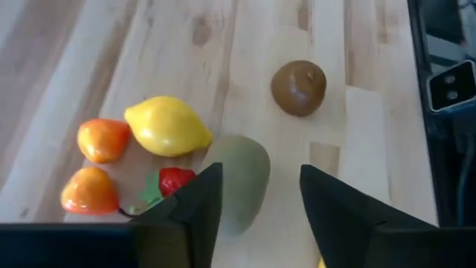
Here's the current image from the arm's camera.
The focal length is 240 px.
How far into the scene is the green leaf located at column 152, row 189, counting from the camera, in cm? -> 15.8 cm
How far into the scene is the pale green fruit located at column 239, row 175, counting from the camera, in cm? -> 15.2 cm
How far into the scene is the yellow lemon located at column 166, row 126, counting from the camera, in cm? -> 16.4 cm
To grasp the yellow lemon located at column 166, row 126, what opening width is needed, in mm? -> 46 mm
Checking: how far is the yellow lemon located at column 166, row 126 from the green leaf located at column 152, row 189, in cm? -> 4.3 cm
